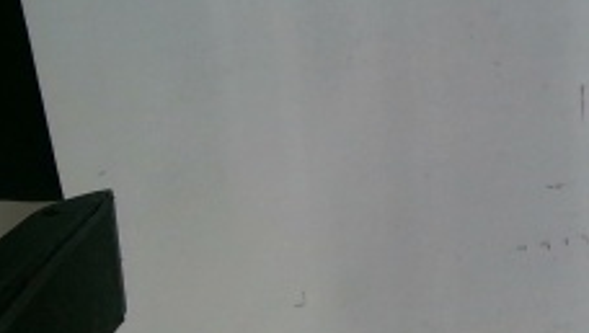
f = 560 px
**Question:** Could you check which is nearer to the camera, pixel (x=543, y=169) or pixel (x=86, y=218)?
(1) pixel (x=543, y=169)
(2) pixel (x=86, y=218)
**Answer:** 2

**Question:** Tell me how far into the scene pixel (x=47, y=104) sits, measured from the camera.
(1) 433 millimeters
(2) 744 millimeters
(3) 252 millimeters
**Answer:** 3

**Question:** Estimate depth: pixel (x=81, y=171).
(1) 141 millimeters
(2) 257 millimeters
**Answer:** 2

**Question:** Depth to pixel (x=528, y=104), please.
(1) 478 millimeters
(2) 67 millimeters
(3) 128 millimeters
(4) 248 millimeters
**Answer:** 4

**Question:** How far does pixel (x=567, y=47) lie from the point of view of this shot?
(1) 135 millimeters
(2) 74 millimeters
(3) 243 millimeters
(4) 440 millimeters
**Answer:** 3

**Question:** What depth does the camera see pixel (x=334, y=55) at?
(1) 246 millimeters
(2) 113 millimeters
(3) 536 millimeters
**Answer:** 1

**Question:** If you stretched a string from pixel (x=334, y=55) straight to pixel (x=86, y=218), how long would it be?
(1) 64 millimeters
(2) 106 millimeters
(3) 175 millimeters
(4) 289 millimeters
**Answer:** 3

